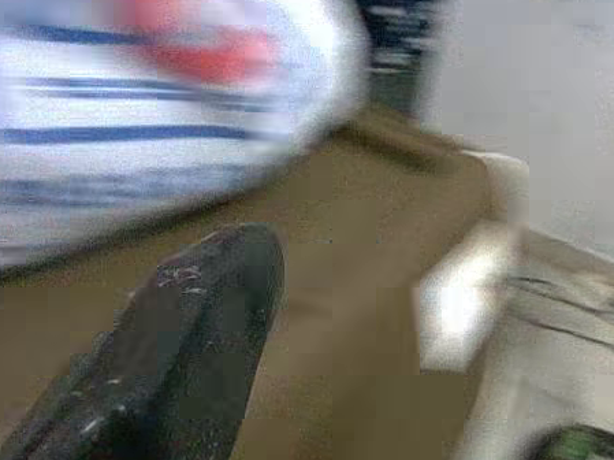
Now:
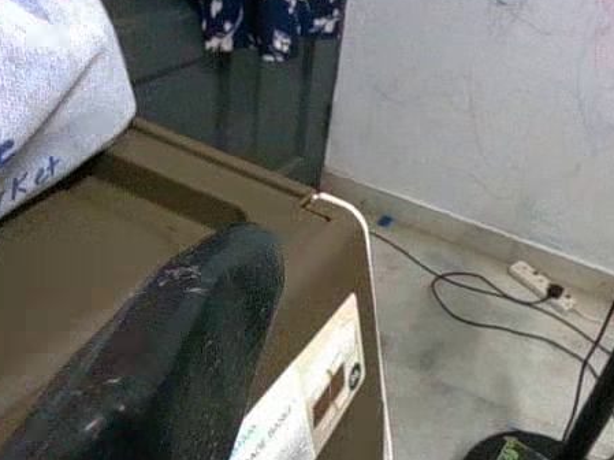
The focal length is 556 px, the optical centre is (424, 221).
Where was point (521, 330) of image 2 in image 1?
[586, 335]
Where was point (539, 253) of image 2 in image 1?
[610, 265]
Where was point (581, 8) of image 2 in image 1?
out of view
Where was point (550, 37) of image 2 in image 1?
out of view
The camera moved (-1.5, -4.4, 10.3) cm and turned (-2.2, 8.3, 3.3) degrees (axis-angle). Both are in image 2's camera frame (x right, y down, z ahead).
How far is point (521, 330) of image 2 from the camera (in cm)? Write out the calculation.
Same point in image 1: (586, 335)
Lens distortion: small
Without the rotation = (586, 335) rotated by (2.2, -8.3, -3.3) degrees = (506, 303)
Shift in y = 303 - 330 = -27 px
Pixels from centre = 303 - 221 = 82 px
Depth = (focal length × move down - pixels from centre × move ahead) / shift = (556 × (-4.4) - 82 × 10.3) / (-27) = (-2446.4 - 844.6) / (-27) = -3291 / (-27) = 121.9 cm
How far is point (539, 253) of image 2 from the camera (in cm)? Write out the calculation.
Same point in image 1: (610, 265)
Lens distortion: small
Without the rotation = (610, 265) rotated by (2.2, -8.3, -3.3) degrees = (525, 234)
Shift in y = 234 - 253 = -19 px
Pixels from centre = 234 - 221 = 13 px
Depth = (focal length × move down - pixels from centre × move ahead) / shift = (556 × (-4.4) - 13 × 10.3) / (-19) = (-2446.4 - 133.9) / (-19) = -2580.3 / (-19) = 135.8 cm
